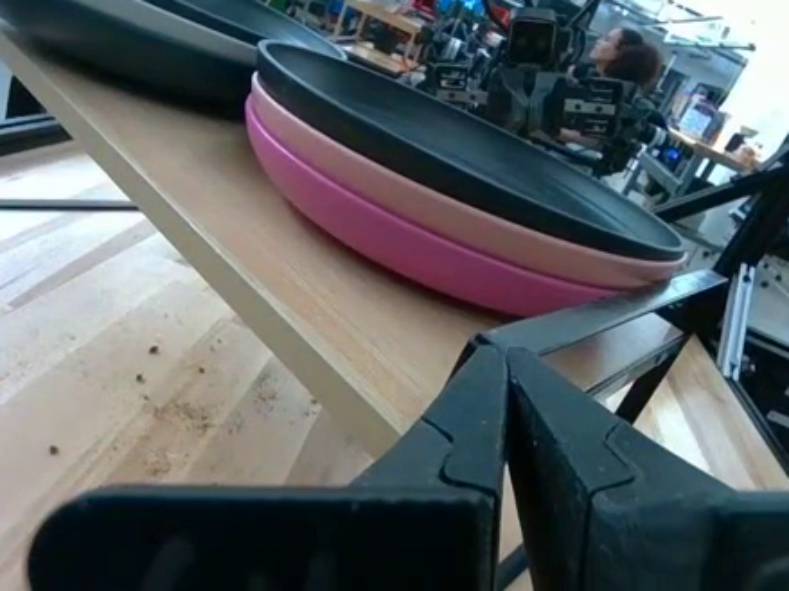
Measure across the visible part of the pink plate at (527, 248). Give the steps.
Real size: about 15.4 cm
Opposite edges: (258, 116), (641, 284)
Size in the image = sqrt((641 - 258)^2 + (284 - 116)^2) = 418 px
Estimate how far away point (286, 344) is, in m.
0.164
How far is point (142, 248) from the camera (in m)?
0.443
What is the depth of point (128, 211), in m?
0.484
